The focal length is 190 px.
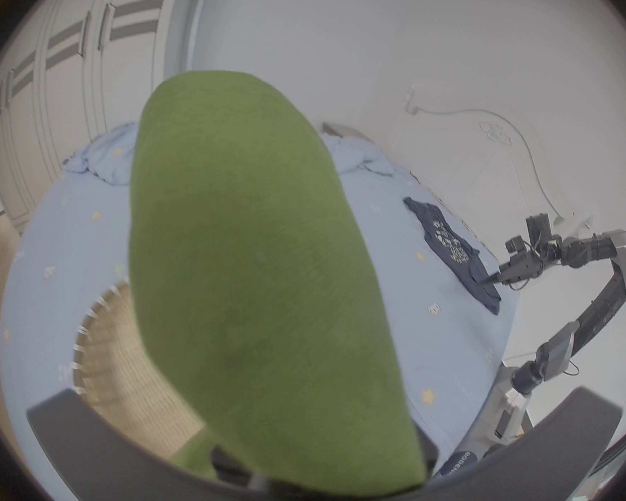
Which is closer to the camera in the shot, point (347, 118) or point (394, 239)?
point (394, 239)

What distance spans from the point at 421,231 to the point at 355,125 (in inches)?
63.07

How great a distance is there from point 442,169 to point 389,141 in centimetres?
52.8

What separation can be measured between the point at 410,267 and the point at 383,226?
17.5 cm

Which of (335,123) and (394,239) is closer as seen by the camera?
(394,239)

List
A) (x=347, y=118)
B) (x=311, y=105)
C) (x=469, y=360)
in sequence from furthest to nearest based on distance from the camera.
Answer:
(x=347, y=118), (x=311, y=105), (x=469, y=360)

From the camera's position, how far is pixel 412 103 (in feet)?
3.305

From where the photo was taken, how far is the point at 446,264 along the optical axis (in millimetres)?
584

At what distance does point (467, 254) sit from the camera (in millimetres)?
685

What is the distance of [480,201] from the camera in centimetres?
80.4

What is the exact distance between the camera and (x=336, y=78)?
1.224 meters

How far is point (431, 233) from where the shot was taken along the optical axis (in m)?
0.672

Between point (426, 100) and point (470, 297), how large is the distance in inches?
51.36

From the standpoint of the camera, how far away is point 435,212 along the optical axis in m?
0.803

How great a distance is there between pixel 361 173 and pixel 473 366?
91.6cm

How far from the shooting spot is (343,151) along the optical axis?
32.62 inches

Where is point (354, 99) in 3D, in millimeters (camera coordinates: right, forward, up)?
(382, 1442, 1465)

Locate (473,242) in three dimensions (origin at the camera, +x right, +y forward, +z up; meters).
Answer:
(0.857, 0.784, 0.038)

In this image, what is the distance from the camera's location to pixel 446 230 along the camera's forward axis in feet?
2.469

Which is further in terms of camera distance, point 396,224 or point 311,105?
point 311,105

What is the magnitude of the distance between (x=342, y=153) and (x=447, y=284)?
2.352 feet

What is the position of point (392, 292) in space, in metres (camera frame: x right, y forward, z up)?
(0.198, 0.434, -0.108)

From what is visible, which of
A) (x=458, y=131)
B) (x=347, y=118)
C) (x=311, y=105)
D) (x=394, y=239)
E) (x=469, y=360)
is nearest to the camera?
(x=469, y=360)
